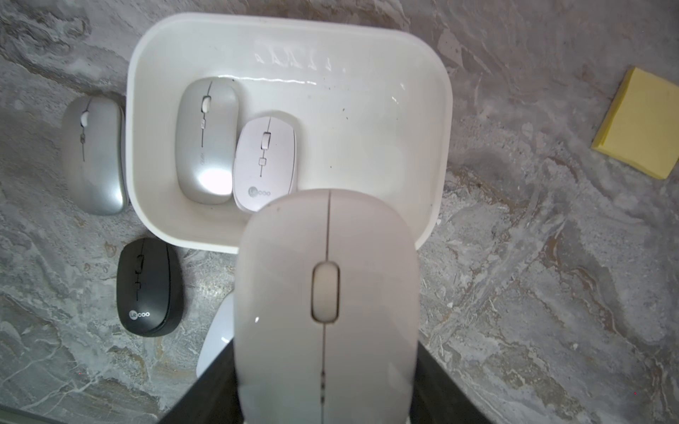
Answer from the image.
[request] For a two-finger grasp, how wide is the boxed silver mouse located at 208,140? A rough figure will do.
[reply] 6 centimeters
[request] Roughly how far is the small white mouse located at 264,162 from the boxed silver mouse located at 208,140 in the actual scene? A rough figure will do.
[reply] 6 centimeters
[request] What's farther from the viewpoint: the storage box or the cream-white mouse located at 327,300?
[reply] The storage box
